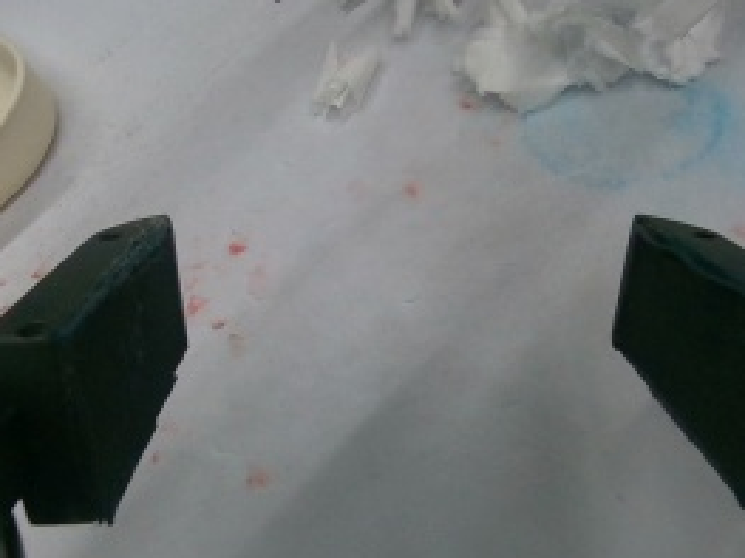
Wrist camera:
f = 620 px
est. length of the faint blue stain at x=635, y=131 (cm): 4.5
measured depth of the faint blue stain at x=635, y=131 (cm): 14.2
